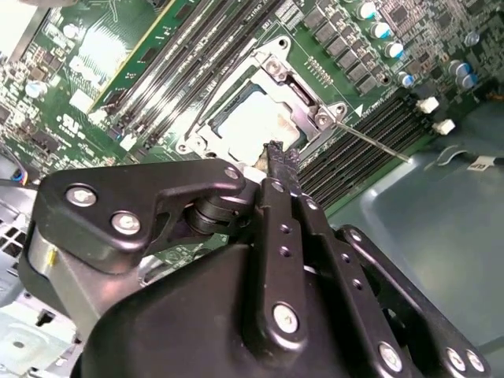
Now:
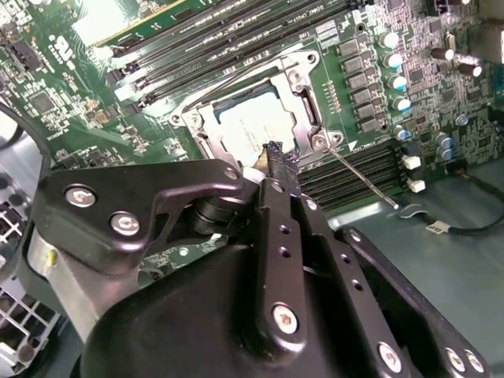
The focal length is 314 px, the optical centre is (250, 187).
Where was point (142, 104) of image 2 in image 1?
[146, 146]
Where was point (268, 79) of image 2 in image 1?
[249, 79]
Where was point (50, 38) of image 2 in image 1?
[58, 119]
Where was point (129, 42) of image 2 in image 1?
[115, 98]
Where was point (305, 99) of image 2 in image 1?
[292, 84]
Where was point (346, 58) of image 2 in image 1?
[317, 29]
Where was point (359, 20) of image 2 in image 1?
out of view
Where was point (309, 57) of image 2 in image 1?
[280, 44]
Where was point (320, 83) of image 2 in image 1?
[301, 64]
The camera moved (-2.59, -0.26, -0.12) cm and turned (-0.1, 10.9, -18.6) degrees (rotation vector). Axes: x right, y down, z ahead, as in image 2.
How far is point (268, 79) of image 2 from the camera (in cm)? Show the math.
Same point in image 1: (249, 79)
Lens distortion: small
Corrected for the turn = (249, 79) rotated by (0.1, -10.9, 18.6) degrees = (225, 73)
Parallax in x = 225 − 268 = -43 px
Pixels from centre = 225 − 250 = -25 px
Depth = (focal length × move right − pixels from centre × move ahead) ÷ parallax = (314 × (-2.59) − (-25) × (-0.12)) ÷ (-43) = (-813.26 − 3) ÷ (-43) = -816.26 ÷ (-43) = 19.0 cm
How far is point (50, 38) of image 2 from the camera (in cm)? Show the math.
Same point in image 1: (58, 119)
Lens distortion: small
Corrected for the turn = (58, 119) rotated by (0.1, -10.9, 18.6) degrees = (4, 32)
Parallax in x = 4 − 50 = -46 px
Pixels from centre = 4 − 250 = -246 px
Depth = (focal length × move right − pixels from centre × move ahead) ÷ parallax = (314 × (-2.59) − (-246) × (-0.12)) ÷ (-46) = (-813.26 − 29.52) ÷ (-46) = -842.78 ÷ (-46) = 18.3 cm
